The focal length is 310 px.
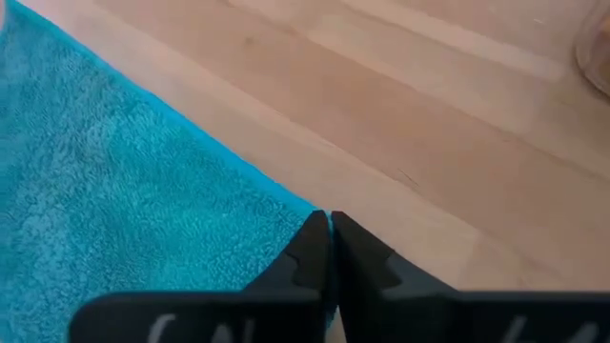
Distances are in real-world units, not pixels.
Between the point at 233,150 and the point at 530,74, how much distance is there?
0.511 feet

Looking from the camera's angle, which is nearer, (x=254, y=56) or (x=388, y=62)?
(x=388, y=62)

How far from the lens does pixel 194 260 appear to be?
5.84 inches

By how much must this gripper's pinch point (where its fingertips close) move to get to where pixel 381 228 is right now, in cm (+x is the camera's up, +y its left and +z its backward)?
(-0.8, -2.5, -3.2)

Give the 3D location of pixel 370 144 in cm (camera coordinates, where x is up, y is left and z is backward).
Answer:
(1.3, -3.3, -15.6)

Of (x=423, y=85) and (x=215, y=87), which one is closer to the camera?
(x=423, y=85)

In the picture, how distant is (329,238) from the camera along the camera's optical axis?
0.084 m

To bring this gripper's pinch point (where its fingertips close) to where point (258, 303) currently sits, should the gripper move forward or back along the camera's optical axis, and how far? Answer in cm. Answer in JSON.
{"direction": "back", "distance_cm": 7.5}

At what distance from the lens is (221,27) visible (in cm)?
20.3

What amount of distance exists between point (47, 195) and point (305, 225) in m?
0.174

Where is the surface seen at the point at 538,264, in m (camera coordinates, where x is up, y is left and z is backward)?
(-0.038, -0.095, -0.124)

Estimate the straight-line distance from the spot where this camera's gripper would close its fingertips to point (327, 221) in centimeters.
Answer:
1.6

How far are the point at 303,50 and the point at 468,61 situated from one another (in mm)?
90

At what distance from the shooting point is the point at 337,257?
0.092m

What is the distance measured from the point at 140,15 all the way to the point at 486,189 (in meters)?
0.250

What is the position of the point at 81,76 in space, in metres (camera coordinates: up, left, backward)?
(0.062, 0.148, -0.204)

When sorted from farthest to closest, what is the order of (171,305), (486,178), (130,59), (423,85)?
(130,59)
(423,85)
(486,178)
(171,305)

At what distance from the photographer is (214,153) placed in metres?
0.167

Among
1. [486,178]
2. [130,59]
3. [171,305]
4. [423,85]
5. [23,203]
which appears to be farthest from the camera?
[130,59]

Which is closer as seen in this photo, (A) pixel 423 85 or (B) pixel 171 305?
(B) pixel 171 305

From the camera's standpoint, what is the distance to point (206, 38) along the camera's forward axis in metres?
0.203

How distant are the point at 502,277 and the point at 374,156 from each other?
0.243 ft

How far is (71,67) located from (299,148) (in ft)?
0.572

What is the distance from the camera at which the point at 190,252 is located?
0.150 metres

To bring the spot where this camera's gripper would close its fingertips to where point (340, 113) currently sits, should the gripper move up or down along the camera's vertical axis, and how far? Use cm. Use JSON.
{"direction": "up", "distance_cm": 4.8}

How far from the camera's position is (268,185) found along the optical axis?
0.156 metres

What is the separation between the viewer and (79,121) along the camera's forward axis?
19.0cm
